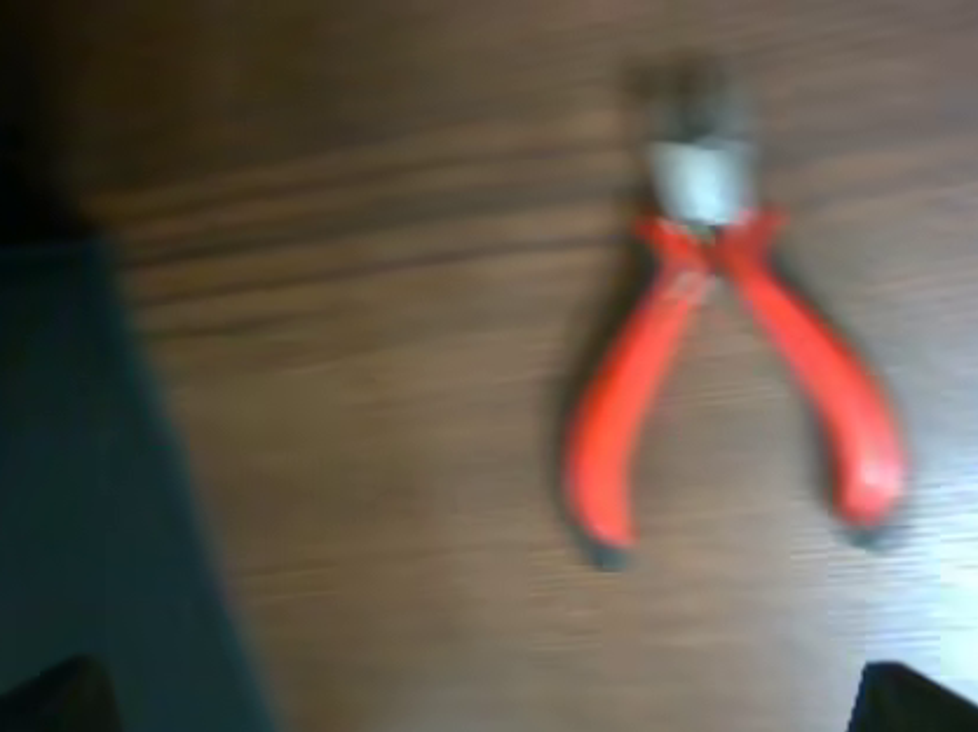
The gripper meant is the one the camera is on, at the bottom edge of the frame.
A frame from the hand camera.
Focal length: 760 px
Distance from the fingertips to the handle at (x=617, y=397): 89 mm.
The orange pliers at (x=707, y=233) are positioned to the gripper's right.
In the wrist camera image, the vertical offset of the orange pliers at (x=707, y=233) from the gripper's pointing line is 41 mm up.
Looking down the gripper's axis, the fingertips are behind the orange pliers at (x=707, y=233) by 88 mm.
